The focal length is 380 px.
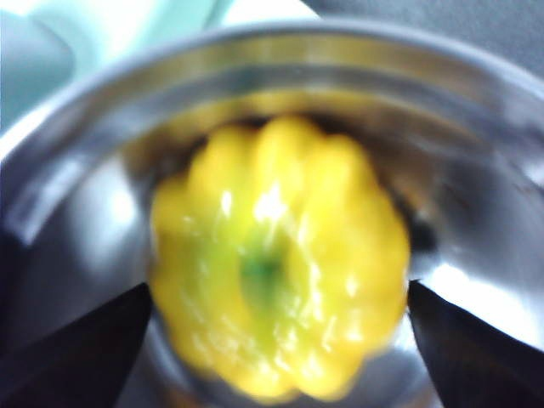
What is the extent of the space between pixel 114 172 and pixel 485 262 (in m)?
0.138

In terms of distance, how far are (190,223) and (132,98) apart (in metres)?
0.038

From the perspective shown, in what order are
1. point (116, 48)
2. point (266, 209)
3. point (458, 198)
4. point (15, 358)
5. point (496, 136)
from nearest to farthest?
1. point (15, 358)
2. point (266, 209)
3. point (496, 136)
4. point (458, 198)
5. point (116, 48)

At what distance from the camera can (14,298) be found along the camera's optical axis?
0.114 m

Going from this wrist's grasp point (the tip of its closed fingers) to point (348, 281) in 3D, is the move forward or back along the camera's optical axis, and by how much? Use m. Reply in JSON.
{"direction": "back", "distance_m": 0.022}

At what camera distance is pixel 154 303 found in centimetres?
12.4

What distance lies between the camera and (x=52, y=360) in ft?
0.257

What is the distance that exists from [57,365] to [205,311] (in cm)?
3.8

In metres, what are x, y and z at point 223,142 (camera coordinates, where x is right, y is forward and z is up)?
(-0.015, 0.108, 0.017)

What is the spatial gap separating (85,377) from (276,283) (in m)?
0.050

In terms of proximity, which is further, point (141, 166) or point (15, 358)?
point (141, 166)

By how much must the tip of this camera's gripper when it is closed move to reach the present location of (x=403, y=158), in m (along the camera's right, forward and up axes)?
(0.044, 0.015, 0.046)

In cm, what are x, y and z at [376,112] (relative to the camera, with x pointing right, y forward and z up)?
(3.1, 12.4, 2.9)

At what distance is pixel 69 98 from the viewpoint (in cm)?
9.8

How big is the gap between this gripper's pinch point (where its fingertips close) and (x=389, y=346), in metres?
0.069

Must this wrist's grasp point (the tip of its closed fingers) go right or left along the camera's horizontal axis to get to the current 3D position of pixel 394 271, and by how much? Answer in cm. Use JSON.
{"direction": "right", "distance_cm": 3.0}

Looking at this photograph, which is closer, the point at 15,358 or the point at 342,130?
the point at 15,358

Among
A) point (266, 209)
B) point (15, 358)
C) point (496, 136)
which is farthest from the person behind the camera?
point (496, 136)

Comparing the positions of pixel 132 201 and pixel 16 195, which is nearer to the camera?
pixel 16 195

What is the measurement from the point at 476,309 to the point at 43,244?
15.5 centimetres

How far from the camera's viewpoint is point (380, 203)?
107 mm

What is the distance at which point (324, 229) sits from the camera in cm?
10.2

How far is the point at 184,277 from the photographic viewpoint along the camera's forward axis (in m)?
0.109

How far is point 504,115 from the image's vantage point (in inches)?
4.53

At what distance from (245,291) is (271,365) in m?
0.022

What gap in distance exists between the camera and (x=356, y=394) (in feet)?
0.547

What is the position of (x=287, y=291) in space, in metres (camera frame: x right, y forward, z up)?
(0.002, 0.104, -0.024)
